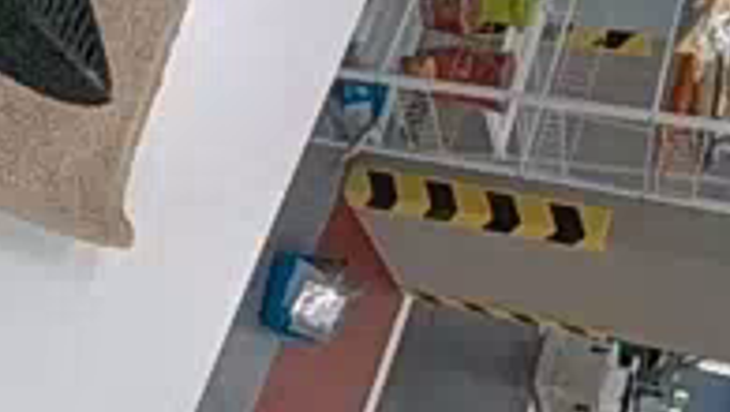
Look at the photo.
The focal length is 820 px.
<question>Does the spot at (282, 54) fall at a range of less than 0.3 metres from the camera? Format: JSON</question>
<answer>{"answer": false}</answer>
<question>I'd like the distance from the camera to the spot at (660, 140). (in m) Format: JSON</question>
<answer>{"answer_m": 1.59}</answer>
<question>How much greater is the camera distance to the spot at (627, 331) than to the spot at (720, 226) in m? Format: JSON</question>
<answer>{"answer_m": 0.58}</answer>
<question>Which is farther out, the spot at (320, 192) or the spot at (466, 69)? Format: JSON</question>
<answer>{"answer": "spot at (320, 192)"}</answer>
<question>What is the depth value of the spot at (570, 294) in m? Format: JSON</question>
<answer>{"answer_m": 2.60}</answer>
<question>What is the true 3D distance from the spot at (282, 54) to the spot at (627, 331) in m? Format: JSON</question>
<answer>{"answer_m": 2.48}</answer>
